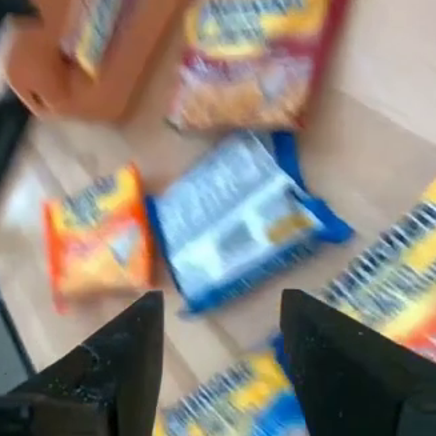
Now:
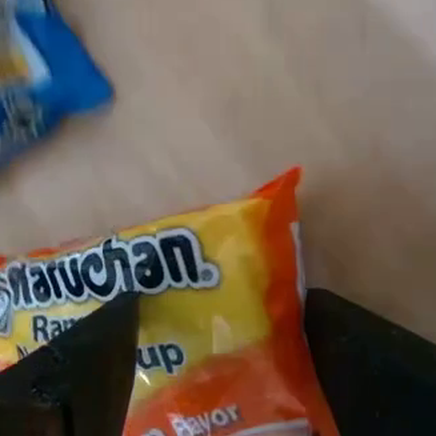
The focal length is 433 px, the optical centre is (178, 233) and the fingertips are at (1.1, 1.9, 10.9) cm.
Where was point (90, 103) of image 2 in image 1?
[344, 237]
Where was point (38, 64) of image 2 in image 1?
[316, 220]
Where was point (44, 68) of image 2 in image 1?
[319, 221]
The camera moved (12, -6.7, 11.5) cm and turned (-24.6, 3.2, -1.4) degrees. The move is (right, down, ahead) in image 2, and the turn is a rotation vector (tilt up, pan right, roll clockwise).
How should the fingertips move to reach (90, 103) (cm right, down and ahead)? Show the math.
Match in image 1: (344, 237)
Lens distortion: small
With the camera's turn undone = (344, 237) rotated by (24.6, -3.2, 1.4) degrees = (333, 46)
Shift in x = 333 - 90 = 243 px
Pixels from centre = 333 - 178 = 155 px
Depth = (focal length · move right - pixels from centre · move ahead) / shift = (433 · 12 - 155 · 11.5) / 243 = (5196 - 1782.5) / 243 = 3413.5 / 243 = 14.0 cm
Right of the camera = (x - centre x) · depth / focal length = (90 - 178) · 14.0 / 433 = -2.8 cm
Down from the camera = (y - centre y) · depth / focal length = (103 - 233) · 14.0 / 433 = -4.2 cm
Offset = (right, down, depth) - fingertips = (-2.8, -4.2, 14.0) - (1.1, 1.9, 10.9) = (-3.9, -6.1, 3.1) cm
Between the fingers? no
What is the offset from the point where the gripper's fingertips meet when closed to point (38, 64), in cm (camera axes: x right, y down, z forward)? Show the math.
Match in image 1: (316, 220)
Lens distortion: small
With the camera's turn undone = (316, 220) rotated by (24.6, -3.2, 1.4) degrees = (306, 24)
Shift in x = 306 - 38 = 268 px
Pixels from centre = 306 - 178 = 128 px
Depth = (focal length · move right - pixels from centre · move ahead) / shift = (433 · 12 - 128 · 11.5) / 268 = (5196 - 1472) / 268 = 3724 / 268 = 13.9 cm
Right of the camera = (x - centre x) · depth / focal length = (38 - 178) · 13.9 / 433 = -4.5 cm
Down from the camera = (y - centre y) · depth / focal length = (64 - 233) · 13.9 / 433 = -5.4 cm
Offset = (right, down, depth) - fingertips = (-4.5, -5.4, 13.9) - (1.1, 1.9, 10.9) = (-5.6, -7.3, 3.0) cm
Between the fingers? no
